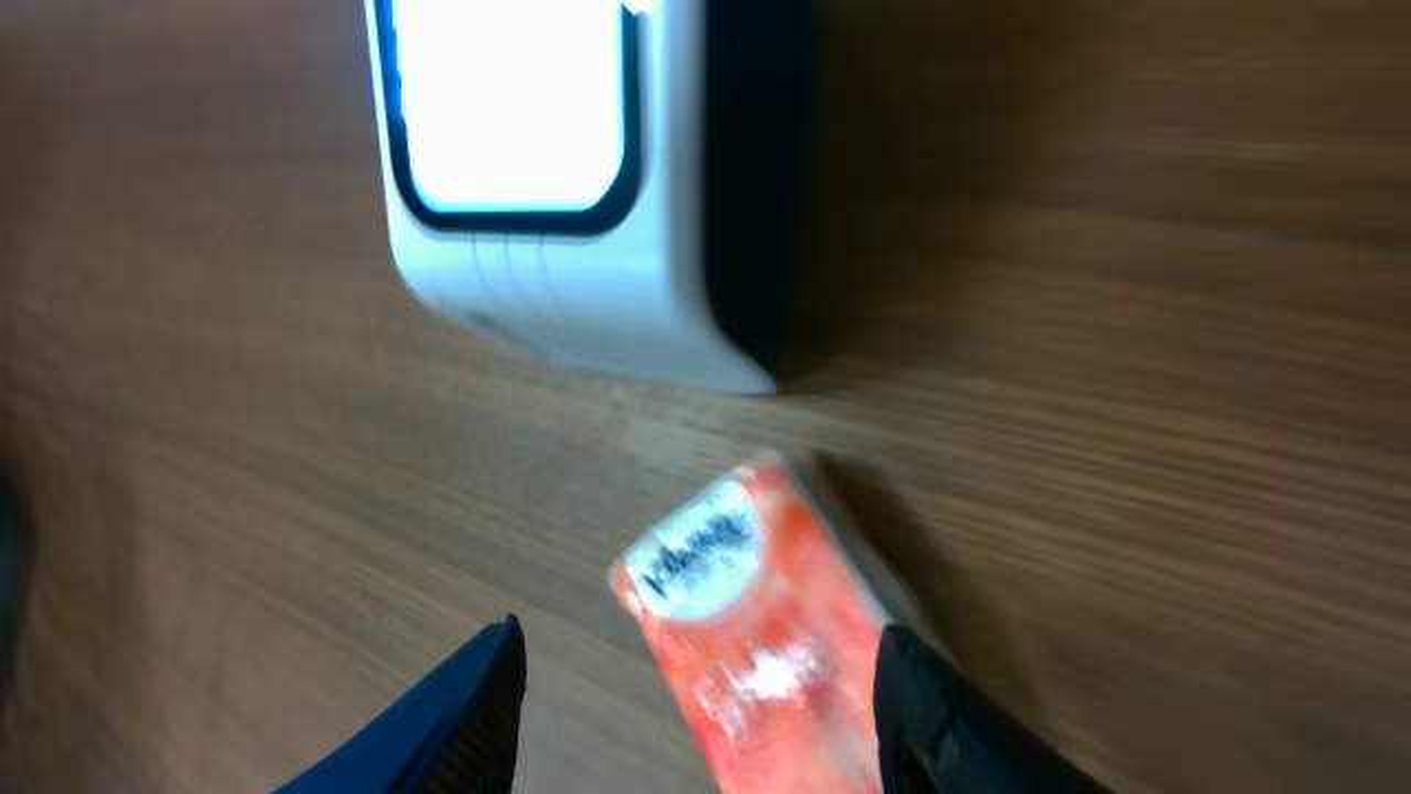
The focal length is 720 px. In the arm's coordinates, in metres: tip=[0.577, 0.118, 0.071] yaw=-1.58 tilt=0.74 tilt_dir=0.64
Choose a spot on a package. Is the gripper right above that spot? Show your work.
Package: at (746, 594)
Where the gripper would land: (840, 599)
Error right in the picture ≈ -0.020 m
Error up in the picture ≈ 0.000 m
Picture right, in the arm's axes = (cos(yaw), sin(yaw)) = (cos(-1.58), sin(-1.58)) = (-0.009, -1.000)
Picture up, in the arm's axes = (-sin(yaw), cos(yaw)) = (1.000, -0.009)
Move = error right × picture right + error up × picture up = -0.020 × (-0.009, -1.000) + 0.000 × (1.000, -0.009) = (0.000, 0.020) m
New position = tip + move = (0.577, 0.118) + (0.000, 0.020) = (0.577, 0.138) m
Length of the move = √(0.000² + 0.020²) = 0.02000 m
Lined up (within 0.02 m)? 0.02000 ≥ 0.02, so no
